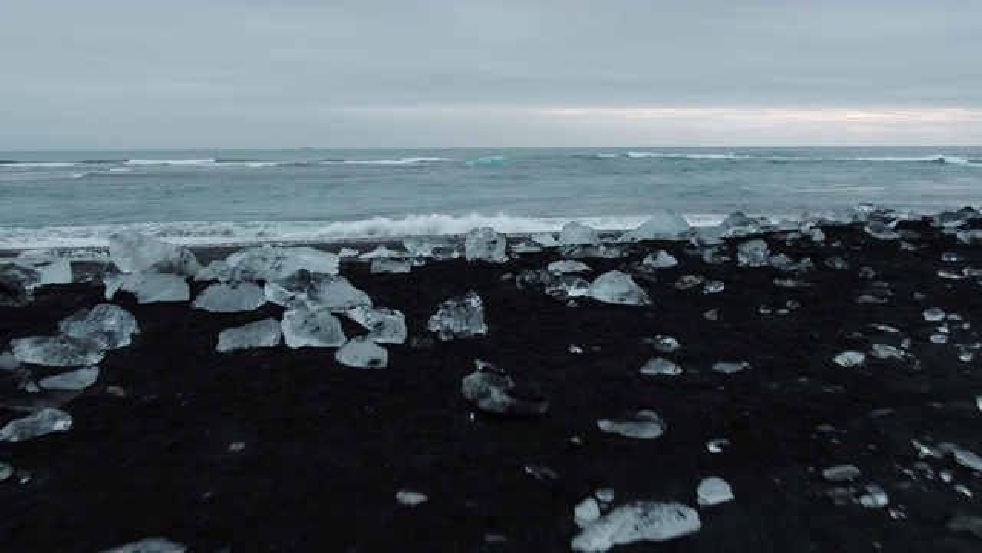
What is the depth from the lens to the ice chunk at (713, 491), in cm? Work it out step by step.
Edge pixels: (696, 493), (734, 494)
Physical size across the view: about 9.9 cm
Size in the image = sqrt((734 - 696)^2 + (494 - 493)^2) = 38 px
Focal length: about 660 px
Depth = focal length * physical size / size in the image = 660 * 9.9 / 38 = 171.9 cm
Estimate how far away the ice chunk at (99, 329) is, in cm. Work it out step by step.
Edge pixels: (62, 319), (131, 343)
Physical size across the view: about 33.8 cm
Size in the image = sqrt((131 - 62)^2 + (343 - 319)^2) = 73 px
Depth = focal length * physical size / size in the image = 660 * 33.8 / 73 = 305.6 cm
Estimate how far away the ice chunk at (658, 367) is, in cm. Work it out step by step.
Edge pixels: (639, 369), (682, 370)
Physical size across the view: about 17.3 cm
Size in the image = sqrt((682 - 639)^2 + (370 - 369)^2) = 43 px
Depth = focal length * physical size / size in the image = 660 * 17.3 / 43 = 265.5 cm
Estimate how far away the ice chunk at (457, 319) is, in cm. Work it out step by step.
Edge pixels: (426, 327), (488, 327)
Physical size across the view: about 30.2 cm
Size in the image = 488 - 426 = 62 px
Depth = focal length * physical size / size in the image = 660 * 30.2 / 62 = 321.5 cm
